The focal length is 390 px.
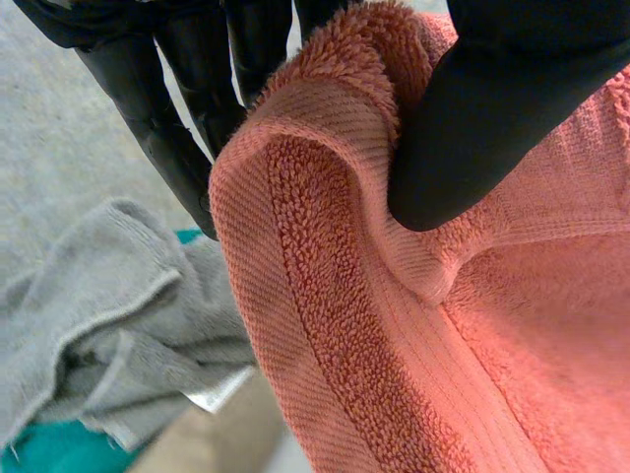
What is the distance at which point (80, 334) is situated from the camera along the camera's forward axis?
0.849 feet

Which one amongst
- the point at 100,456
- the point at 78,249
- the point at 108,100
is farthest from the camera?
the point at 108,100

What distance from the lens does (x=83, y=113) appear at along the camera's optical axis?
0.493 metres

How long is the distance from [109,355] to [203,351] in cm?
6.2

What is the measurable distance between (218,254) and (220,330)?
58 mm

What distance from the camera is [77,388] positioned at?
0.270 meters

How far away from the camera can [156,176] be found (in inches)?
21.83

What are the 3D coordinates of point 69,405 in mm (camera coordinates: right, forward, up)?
(-171, 266, -115)

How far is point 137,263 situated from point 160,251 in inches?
0.83

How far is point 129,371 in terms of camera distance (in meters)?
0.256

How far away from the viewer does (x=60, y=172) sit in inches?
20.08

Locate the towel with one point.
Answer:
(394, 374)

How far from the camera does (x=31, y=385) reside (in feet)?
0.869

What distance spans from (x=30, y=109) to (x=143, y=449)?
0.444 meters

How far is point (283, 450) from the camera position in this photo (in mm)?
239

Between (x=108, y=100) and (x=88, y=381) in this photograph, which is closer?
(x=88, y=381)

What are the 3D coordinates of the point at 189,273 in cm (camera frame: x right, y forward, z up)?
(-9.3, 28.4, -2.5)

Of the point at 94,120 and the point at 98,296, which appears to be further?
the point at 94,120
